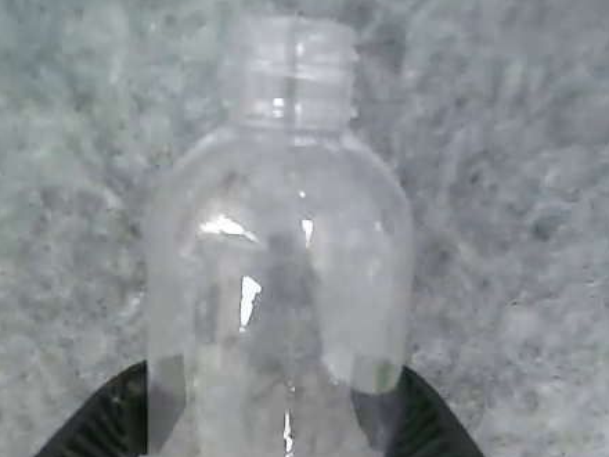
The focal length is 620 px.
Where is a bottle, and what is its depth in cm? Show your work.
Position in the image: (278, 226)
Edge pixels: (149, 311), (406, 314)
Apparent span = sqrt((406 - 149)^2 + (314 - 311)^2) = 257 px
Actual span: about 5.4 cm
Distance = focal length * actual span / apparent span = 620 * 5.4 / 257 = 13.0 cm
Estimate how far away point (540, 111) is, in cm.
12.9
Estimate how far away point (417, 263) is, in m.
0.135
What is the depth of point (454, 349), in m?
0.144
